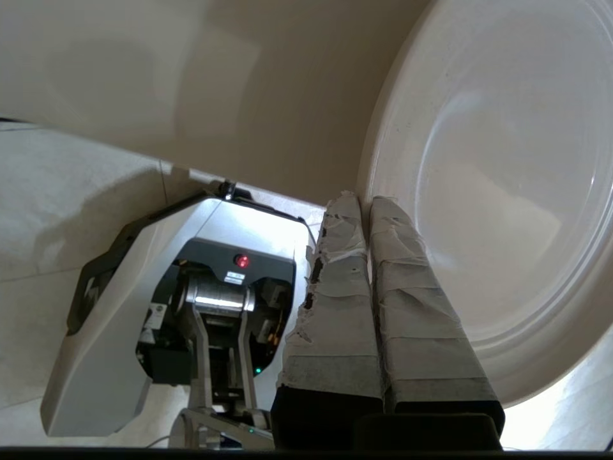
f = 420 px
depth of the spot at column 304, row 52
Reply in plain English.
It's roughly 17.1 centimetres from the lens.

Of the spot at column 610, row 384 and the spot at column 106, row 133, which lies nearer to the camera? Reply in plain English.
The spot at column 106, row 133, I think.

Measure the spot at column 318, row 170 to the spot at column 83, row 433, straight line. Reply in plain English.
My estimate is 95.6 centimetres.

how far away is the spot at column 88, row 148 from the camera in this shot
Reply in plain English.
Somewhere near 93.9 centimetres.

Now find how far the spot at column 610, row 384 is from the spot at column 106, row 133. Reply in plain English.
I get 298.2 centimetres.

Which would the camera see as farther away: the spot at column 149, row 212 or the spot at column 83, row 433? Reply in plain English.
The spot at column 149, row 212, I'd say.

